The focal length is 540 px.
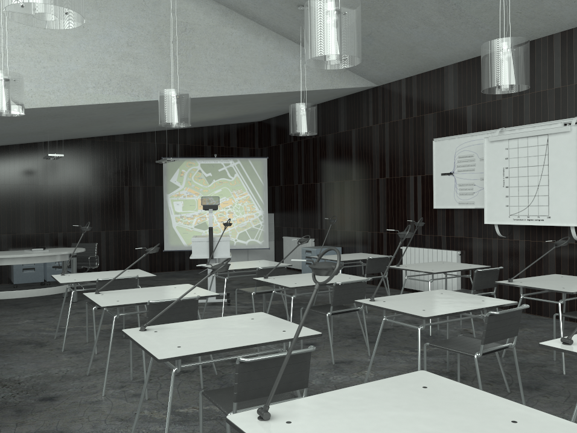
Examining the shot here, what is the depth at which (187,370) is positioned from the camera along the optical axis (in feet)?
14.5

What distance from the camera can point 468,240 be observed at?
717 cm

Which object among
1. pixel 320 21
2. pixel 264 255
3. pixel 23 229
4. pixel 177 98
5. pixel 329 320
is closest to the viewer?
pixel 320 21

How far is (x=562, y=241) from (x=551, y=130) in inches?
71.4

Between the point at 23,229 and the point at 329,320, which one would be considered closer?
the point at 329,320

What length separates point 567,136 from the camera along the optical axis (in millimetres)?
5732

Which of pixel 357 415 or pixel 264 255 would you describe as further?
pixel 264 255

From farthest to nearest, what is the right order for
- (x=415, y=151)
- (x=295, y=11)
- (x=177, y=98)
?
(x=415, y=151) > (x=295, y=11) > (x=177, y=98)

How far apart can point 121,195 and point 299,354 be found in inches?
344

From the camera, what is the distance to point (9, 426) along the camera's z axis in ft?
10.9

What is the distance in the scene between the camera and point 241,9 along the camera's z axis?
729cm

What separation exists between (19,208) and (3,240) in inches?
24.5

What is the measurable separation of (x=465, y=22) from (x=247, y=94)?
294cm

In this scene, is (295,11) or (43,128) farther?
(43,128)

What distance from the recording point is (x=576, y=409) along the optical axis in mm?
2575

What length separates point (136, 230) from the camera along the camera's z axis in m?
10.6

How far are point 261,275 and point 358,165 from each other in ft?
13.2

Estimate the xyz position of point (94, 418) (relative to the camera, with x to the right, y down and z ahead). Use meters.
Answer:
(-1.24, 1.30, 3.44)

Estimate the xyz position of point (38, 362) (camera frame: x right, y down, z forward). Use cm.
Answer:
(-218, 127, 467)

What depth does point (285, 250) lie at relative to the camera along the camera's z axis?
11.1 m

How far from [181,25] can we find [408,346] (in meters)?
4.88

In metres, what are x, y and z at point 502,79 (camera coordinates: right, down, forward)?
(1.65, -1.06, 4.12)

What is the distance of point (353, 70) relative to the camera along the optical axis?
831cm
